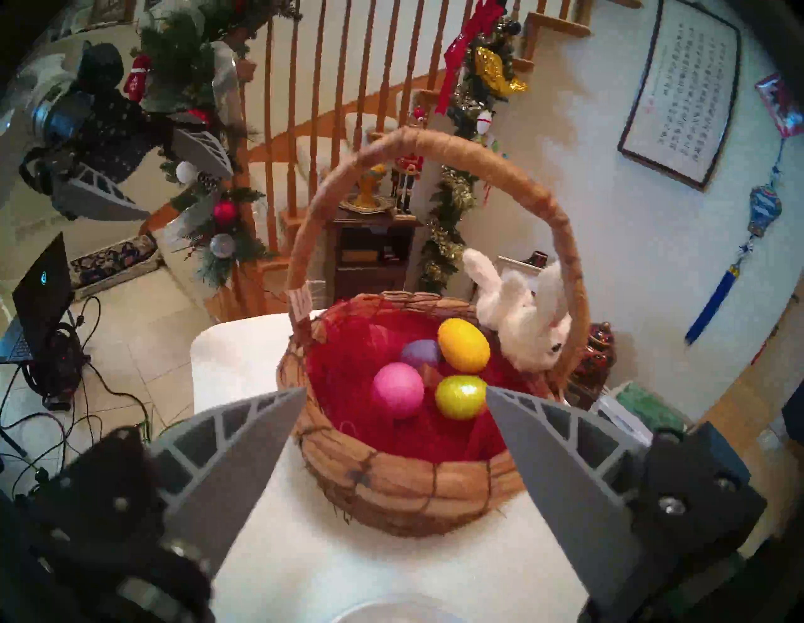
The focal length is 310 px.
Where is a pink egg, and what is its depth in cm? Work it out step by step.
Pixel: (397, 386)
Edge pixels: (381, 368), (417, 409)
Size in the image = √((417 - 381)² + (409 - 368)²) = 55 px
Real size ≈ 3.9 cm
Distance from the camera = focal length · real size / size in the image = 310 · 3.9 / 55 = 22.0 cm
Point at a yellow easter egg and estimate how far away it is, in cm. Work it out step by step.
Pixel: (464, 347)
Edge pixels: (441, 323), (484, 367)
Size in the image = √((484 - 441)² + (367 - 323)²) = 62 px
Real size ≈ 5.4 cm
Distance from the camera = focal length · real size / size in the image = 310 · 5.4 / 62 = 27.0 cm
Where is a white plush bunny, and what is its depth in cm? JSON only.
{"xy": [531, 325], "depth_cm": 24.7}
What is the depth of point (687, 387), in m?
0.994
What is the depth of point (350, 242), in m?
1.192
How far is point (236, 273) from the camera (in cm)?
120.6
